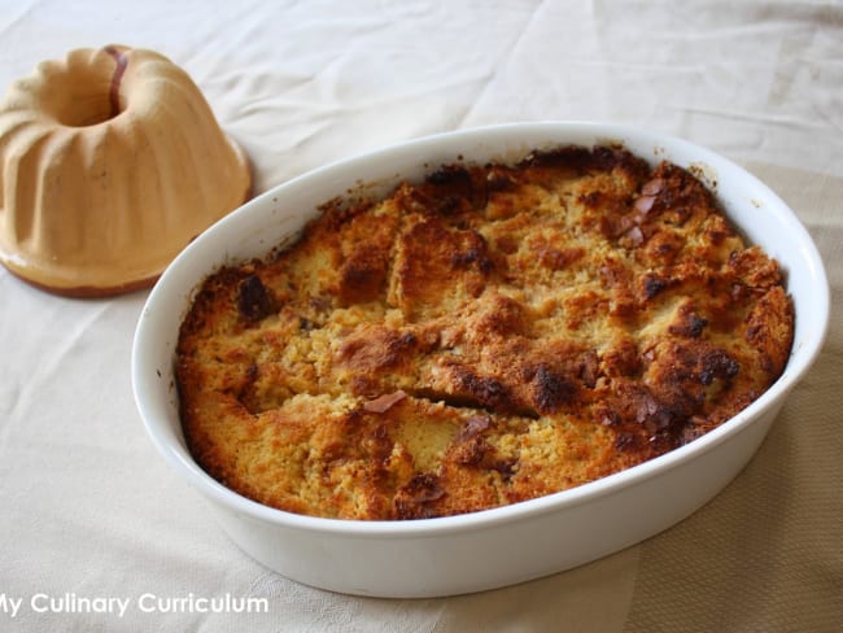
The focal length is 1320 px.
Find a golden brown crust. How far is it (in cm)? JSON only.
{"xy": [483, 340], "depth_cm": 57.1}
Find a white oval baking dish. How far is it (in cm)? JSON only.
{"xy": [501, 527], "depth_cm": 49.9}
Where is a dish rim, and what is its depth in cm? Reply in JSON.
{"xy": [489, 515], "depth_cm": 49.3}
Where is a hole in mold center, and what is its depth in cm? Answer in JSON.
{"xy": [95, 95], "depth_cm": 71.9}
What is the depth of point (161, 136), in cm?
68.0
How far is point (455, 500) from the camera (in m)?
0.526
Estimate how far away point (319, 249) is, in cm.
62.2
